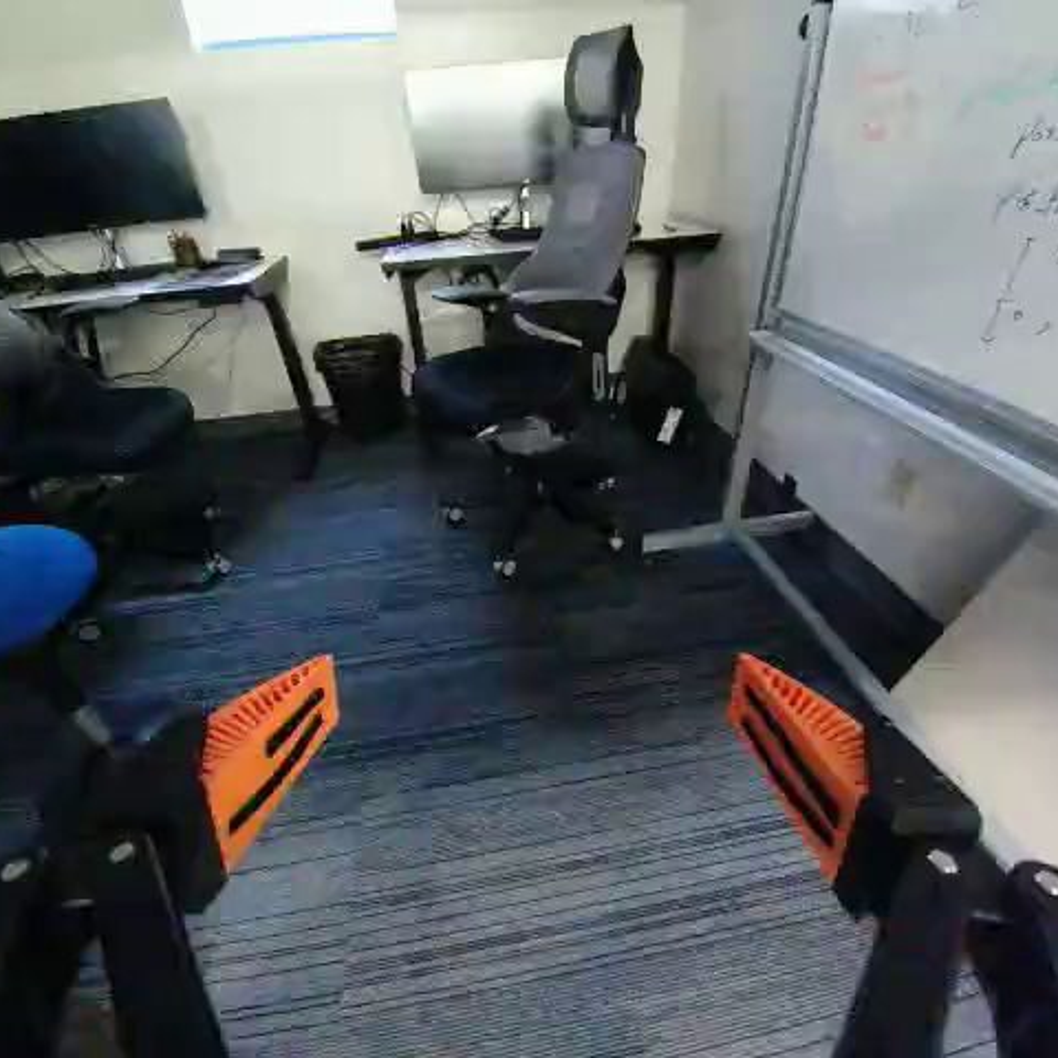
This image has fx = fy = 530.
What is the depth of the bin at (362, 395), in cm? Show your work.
True size ≈ 43.6 cm
Edges: (356, 338), (367, 439)
Apparent size = sqrt((367 - 356)^2 + (439 - 338)^2) = 102 px
Depth = focal length * true size / apparent size = 530 * 43.6 / 102 = 226.5 cm
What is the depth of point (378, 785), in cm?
110.9
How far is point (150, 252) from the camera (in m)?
2.119
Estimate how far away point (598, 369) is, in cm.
134.8
